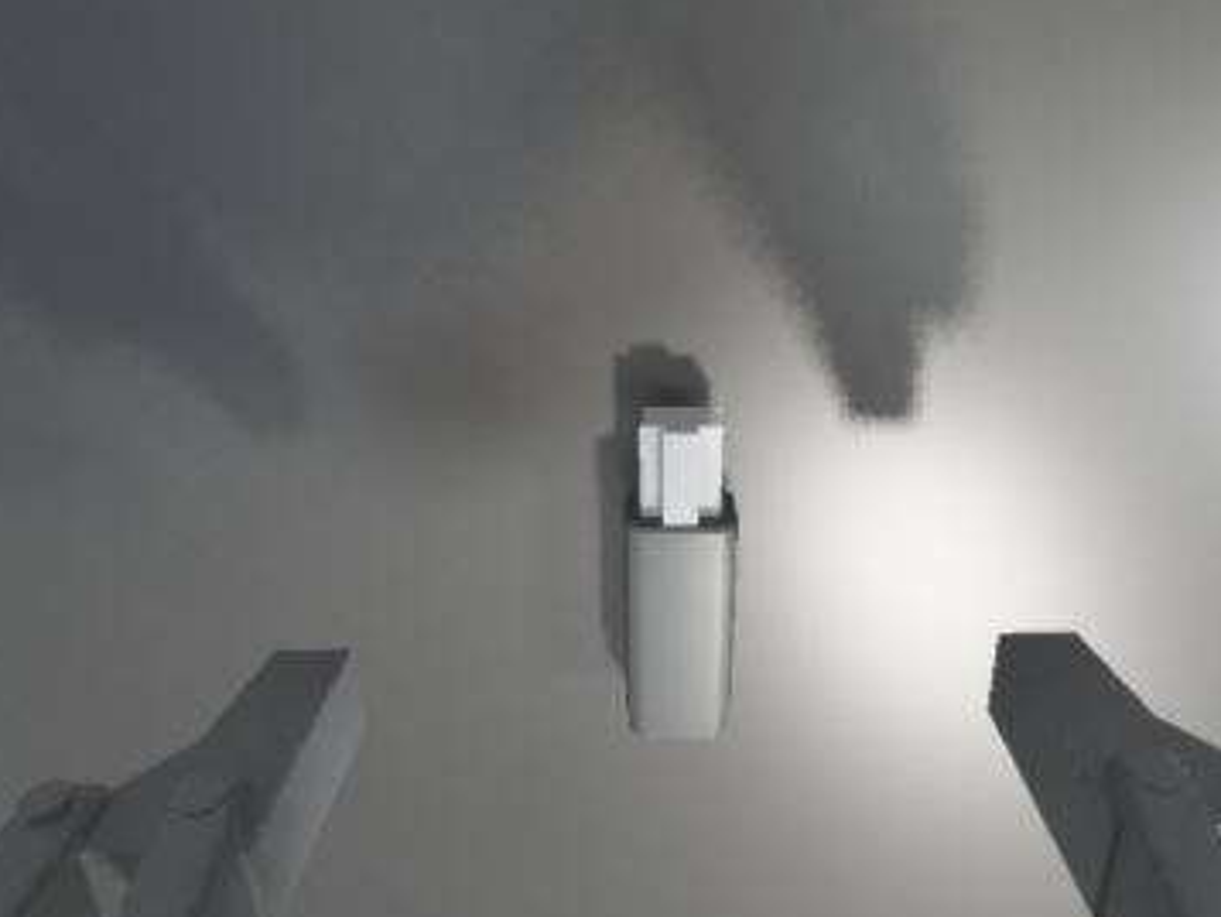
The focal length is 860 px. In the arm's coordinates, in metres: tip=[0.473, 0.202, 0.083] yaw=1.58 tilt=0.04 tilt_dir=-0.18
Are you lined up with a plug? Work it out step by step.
Plug: at (678, 576)
Where the gripper would land: (673, 580)
Error right in the picture: about 0.000 m
Error up in the picture: about 0.000 m
Picture right, in the arm's axes = (cos(yaw), sin(yaw)) = (cos(1.58), sin(1.58)) = (-0.009, 1.000)
Picture up, in the arm's axes = (-sin(yaw), cos(yaw)) = (-1.000, -0.009)
Move = error right * picture right + error up * picture up = 0.000 * (-0.009, 1.000) + 0.000 * (-1.000, -0.009) = (0.000, 0.000) m
Target = tip + move = (0.473, 0.202) + (0.000, 0.000) = (0.473, 0.202) m
Length of the move = sqrt(0.000^2 + 0.000^2) = 0.000 m
Lined up (within 0.02 m)? 0.000 < 0.02, so yes
